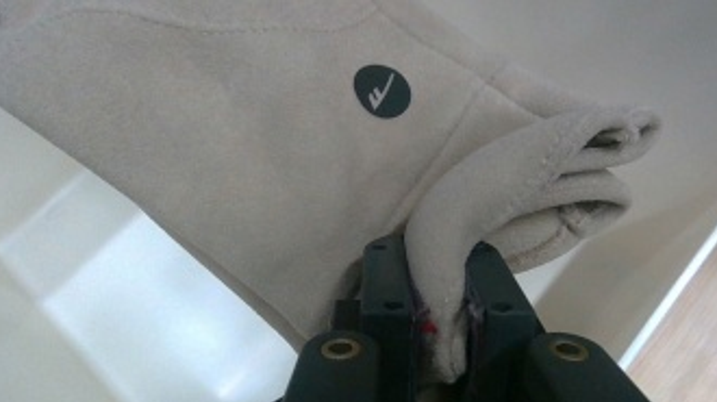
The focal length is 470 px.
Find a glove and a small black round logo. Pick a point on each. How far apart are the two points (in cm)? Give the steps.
Glove: at (307, 124), depth: about 13.6 cm
Small black round logo: at (381, 85), depth: about 15.0 cm
Difference in the image plane: about 2.7 cm
Depth difference = 15.0 - 13.6 = 1.4 cm
Distance = sqrt(difference in the image plane^2 + depth difference^2) = sqrt(2.7^2 + 1.4^2) = 3.0 cm
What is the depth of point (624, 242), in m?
0.23
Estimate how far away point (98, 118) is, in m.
0.12
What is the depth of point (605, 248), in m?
0.23
